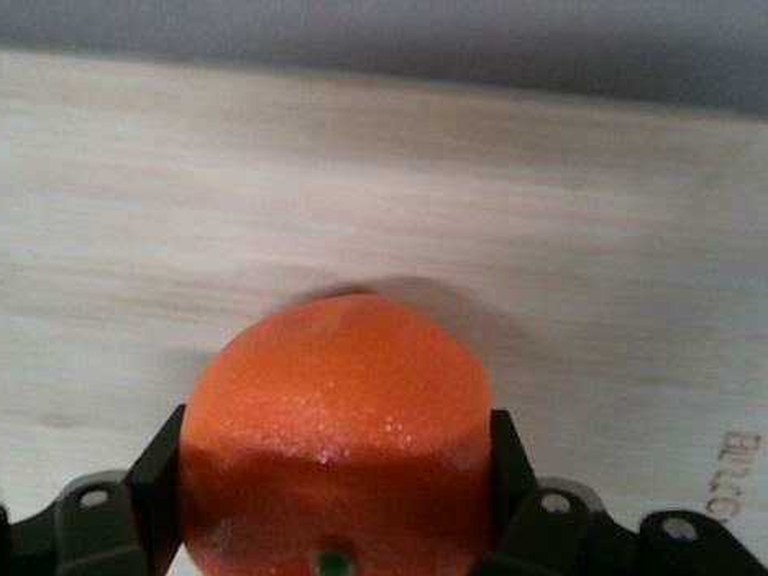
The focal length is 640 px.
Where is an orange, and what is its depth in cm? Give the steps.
Position in the image: (335, 432)
Endpoints: (181, 448), (489, 448)
Apparent size = 489 - 181 = 308 px
Physical size ≈ 6.4 cm
Depth = focal length × physical size / apparent size = 640 × 6.4 / 308 = 13.3 cm
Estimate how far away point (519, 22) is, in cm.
15.7
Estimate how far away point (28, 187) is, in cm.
16.6
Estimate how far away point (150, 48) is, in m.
0.165
